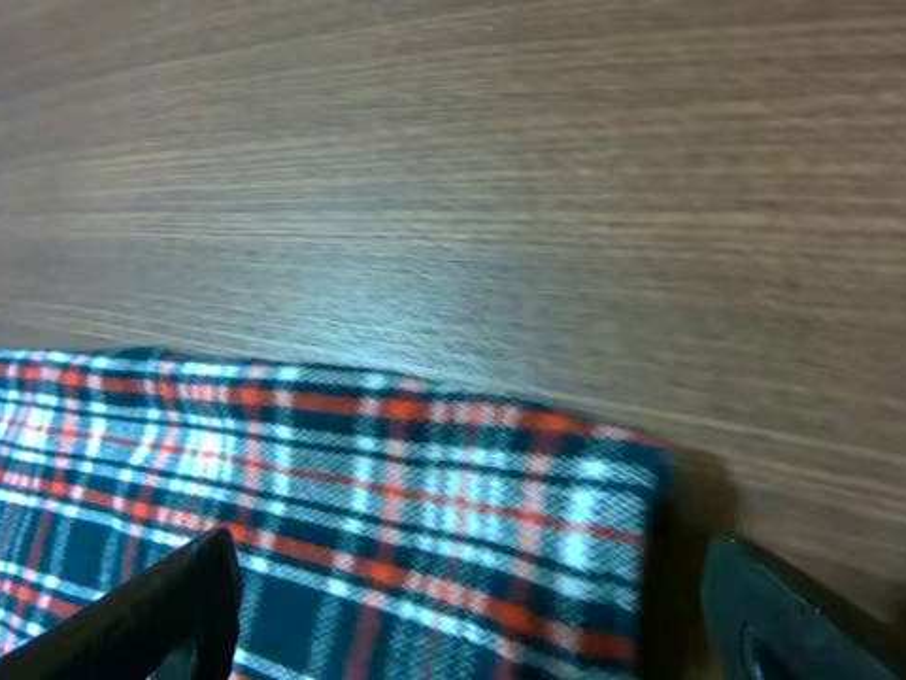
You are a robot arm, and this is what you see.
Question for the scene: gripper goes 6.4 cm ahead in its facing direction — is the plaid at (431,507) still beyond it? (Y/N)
N.
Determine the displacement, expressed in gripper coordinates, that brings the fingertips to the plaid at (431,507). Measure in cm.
Left 1.3 cm, down 2.1 cm, forward 3.8 cm.
